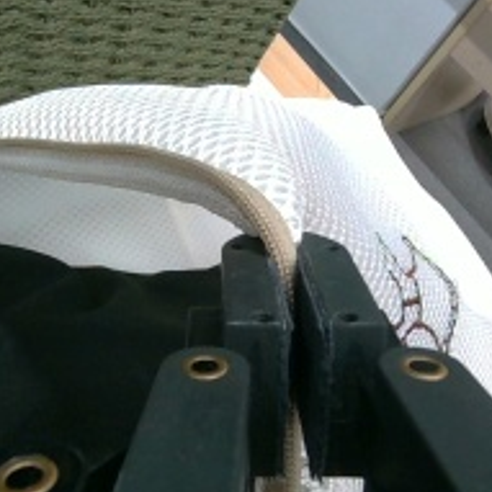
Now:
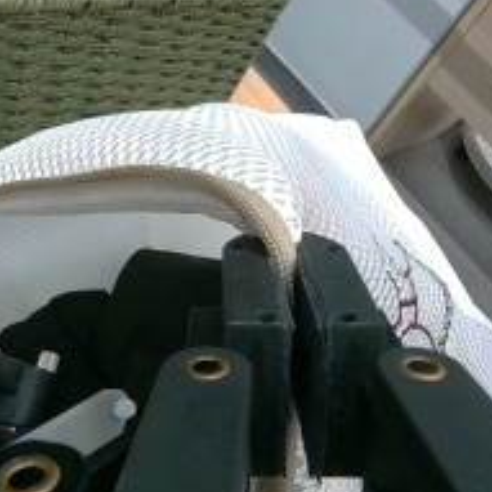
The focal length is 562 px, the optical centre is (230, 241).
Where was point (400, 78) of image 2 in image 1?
[422, 49]
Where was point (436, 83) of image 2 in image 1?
[460, 54]
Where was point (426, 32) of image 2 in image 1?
[452, 1]
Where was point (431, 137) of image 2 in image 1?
[451, 111]
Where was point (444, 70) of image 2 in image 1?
[468, 41]
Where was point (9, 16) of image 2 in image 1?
out of view
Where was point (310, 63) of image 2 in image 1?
[329, 33]
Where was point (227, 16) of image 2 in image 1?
out of view
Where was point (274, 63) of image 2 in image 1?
[291, 33]
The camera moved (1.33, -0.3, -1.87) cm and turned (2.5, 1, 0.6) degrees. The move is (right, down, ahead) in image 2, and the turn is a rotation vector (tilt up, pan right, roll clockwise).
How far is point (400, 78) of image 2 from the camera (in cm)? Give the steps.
In image 1: (422, 49)
Lens distortion: small
Without the rotation = (422, 49) rotated by (-2.5, -1, -0.6) degrees = (407, 75)
Shift in x = 407 − 400 = 7 px, too small to triangulate
Depth by eye ≈ 143.5 cm
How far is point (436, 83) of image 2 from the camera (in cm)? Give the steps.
In image 1: (460, 54)
Lens distortion: small
Without the rotation = (460, 54) rotated by (-2.5, -1, -0.6) degrees = (444, 80)
Shift in x = 444 − 436 = 8 px, too small to triangulate
Depth by eye ≈ 141.1 cm
